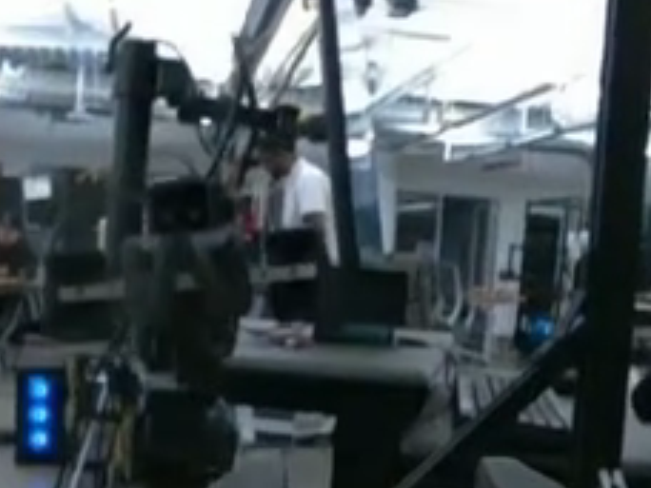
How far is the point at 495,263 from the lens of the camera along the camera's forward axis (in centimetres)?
416.4

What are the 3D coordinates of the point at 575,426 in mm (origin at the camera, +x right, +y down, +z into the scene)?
(214, 158, 789)

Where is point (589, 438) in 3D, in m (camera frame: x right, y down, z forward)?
(0.226, 0.168, 0.787)

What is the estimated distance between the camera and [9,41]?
401.0 centimetres

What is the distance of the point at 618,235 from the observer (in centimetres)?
76.0

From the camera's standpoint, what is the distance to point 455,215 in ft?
13.59

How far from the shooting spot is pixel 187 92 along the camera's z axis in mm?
615

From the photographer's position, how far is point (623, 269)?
76.7cm

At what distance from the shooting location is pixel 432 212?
412.9cm

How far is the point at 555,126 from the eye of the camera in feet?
13.59

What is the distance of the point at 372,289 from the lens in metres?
1.08
